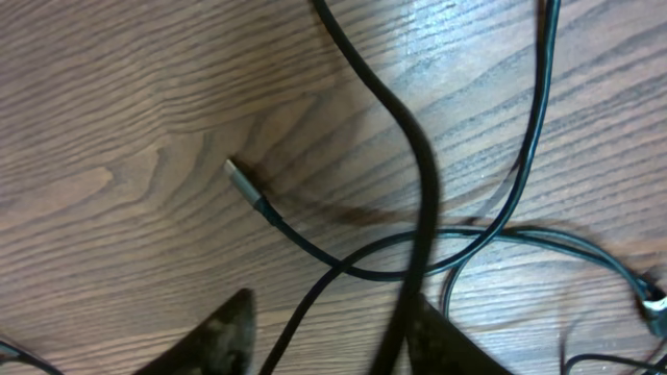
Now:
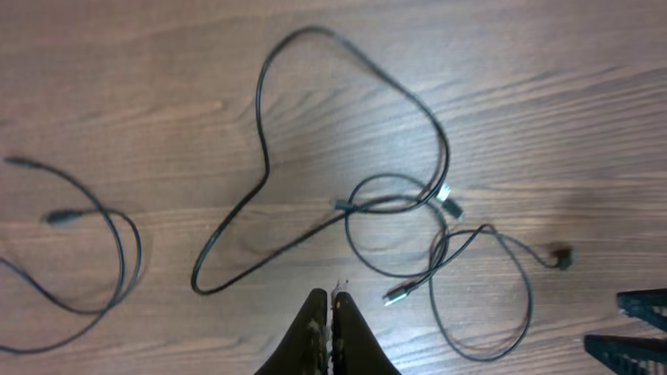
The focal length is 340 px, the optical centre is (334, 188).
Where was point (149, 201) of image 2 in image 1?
[81, 332]
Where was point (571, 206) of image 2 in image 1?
out of view
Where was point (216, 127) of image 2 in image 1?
[119, 214]
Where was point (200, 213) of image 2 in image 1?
[159, 337]
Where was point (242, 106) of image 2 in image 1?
[146, 169]
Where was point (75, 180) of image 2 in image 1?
out of view
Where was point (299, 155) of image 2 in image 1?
[282, 234]
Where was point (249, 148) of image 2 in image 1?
[190, 237]
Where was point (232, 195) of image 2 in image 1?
[194, 309]
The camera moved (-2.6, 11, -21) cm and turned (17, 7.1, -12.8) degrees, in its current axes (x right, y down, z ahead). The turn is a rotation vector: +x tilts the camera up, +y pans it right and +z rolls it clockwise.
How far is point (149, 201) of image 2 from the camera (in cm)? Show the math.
Match in image 1: (81, 332)
Lens distortion: small
Corrected for the turn = (81, 332) rotated by (-17, -7.1, 12.8) degrees = (-97, 411)
Shift in x = -97 - 149 = -246 px
Pixels from centre = -97 - 334 = -431 px
Depth = (focal length * move right - pixels from centre * move ahead) / shift = (340 * (-2.6) - (-431) * (-21)) / (-246) = (-884 - 9051) / (-246) = -9935 / (-246) = 40.4 cm
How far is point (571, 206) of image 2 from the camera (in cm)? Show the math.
Match in image 1: out of view, so can't triangulate
Depth ~ 38.1 cm
